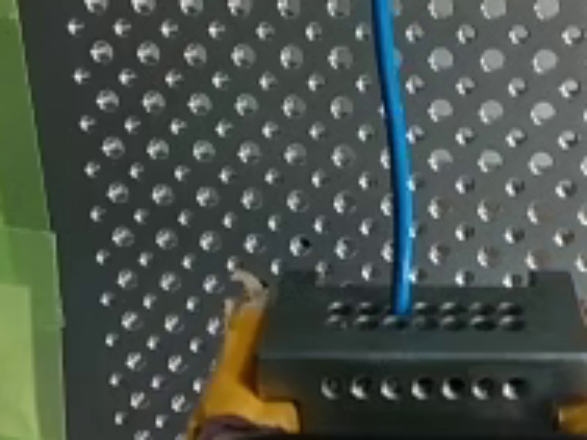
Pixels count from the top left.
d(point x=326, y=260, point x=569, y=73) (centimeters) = 12.8
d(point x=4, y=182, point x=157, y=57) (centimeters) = 9.4
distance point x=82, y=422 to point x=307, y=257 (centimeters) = 14.5
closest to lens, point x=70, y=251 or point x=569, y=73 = point x=569, y=73
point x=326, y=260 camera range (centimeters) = 40.0
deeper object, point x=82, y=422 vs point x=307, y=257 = point x=82, y=422
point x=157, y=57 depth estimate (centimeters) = 39.4
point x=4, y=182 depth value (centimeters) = 43.1
